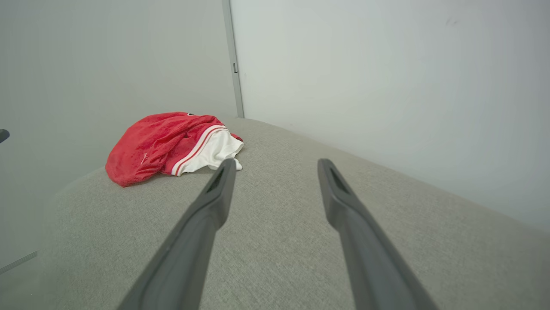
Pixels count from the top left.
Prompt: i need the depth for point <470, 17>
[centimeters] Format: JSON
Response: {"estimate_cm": 34.9}

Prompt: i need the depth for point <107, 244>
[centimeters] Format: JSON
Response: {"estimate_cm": 26.9}

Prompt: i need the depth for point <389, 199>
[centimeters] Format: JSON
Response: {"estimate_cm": 31.8}

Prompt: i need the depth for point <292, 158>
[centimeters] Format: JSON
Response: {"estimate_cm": 41.9}

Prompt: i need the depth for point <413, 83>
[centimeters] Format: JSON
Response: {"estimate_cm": 44.7}

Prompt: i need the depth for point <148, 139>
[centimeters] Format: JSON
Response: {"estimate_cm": 40.3}

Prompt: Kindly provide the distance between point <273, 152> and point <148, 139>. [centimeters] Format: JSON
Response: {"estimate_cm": 24.8}

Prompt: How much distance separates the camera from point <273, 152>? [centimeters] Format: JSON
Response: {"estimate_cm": 44.5}

